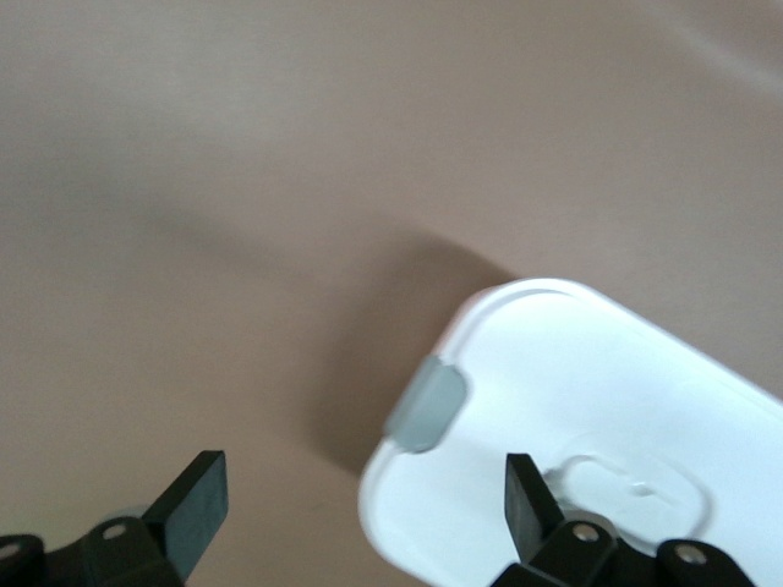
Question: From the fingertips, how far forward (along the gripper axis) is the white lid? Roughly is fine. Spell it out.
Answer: Six inches

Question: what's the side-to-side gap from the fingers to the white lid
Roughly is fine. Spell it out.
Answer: Seven inches right

